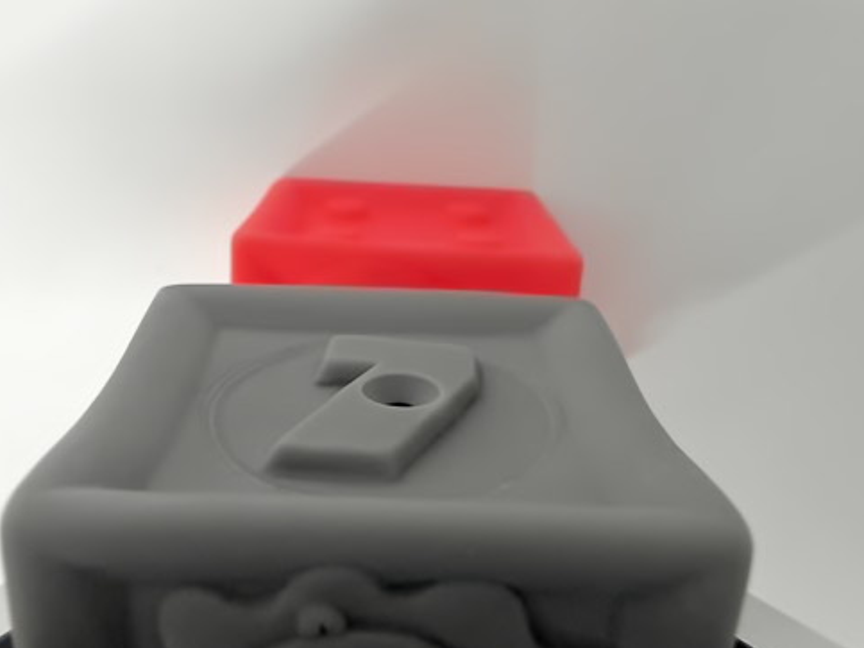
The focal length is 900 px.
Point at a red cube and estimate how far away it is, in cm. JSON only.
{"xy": [315, 231], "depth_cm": 14.6}
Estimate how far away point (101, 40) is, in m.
0.179
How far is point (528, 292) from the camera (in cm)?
13.9
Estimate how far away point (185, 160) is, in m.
0.185
